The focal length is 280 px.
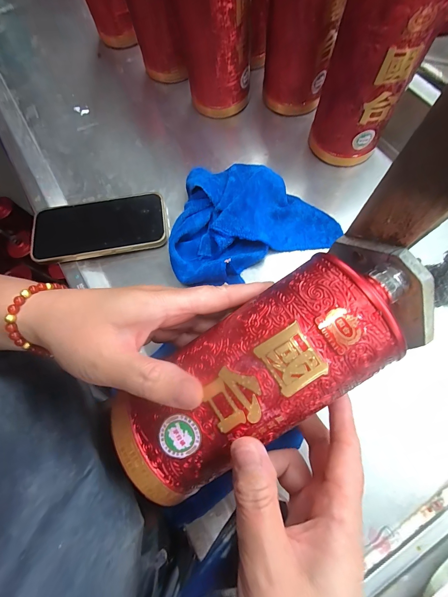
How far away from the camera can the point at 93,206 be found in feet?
1.153

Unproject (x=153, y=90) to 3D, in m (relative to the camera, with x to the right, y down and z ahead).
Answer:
(-0.112, -0.330, 0.443)

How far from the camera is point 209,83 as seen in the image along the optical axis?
1.229 feet

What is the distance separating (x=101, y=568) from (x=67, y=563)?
24 mm

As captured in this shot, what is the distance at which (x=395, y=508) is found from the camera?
247 millimetres

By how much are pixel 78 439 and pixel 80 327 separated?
9.8 cm

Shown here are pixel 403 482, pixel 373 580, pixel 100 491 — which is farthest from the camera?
pixel 403 482

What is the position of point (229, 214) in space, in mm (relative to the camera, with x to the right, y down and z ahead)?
(6, -92, 307)

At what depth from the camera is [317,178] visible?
14.60 inches

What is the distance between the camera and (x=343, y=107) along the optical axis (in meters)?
0.302

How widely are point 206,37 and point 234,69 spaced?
46 mm

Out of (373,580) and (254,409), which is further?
(373,580)

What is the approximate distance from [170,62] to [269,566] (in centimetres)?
53.1

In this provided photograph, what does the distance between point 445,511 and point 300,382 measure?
0.717 feet

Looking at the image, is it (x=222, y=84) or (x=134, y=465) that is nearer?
(x=134, y=465)

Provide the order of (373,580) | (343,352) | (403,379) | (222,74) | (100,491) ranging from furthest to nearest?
(222,74) > (403,379) > (373,580) > (100,491) > (343,352)

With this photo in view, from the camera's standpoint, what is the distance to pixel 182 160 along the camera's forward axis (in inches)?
15.19

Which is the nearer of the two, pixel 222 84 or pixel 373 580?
pixel 373 580

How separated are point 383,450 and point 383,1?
1.274 ft

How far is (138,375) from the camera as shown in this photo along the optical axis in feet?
0.476

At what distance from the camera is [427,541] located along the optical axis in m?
0.230

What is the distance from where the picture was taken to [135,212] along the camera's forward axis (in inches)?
13.51

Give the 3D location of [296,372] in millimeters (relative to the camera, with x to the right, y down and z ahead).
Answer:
(39, 40, 150)
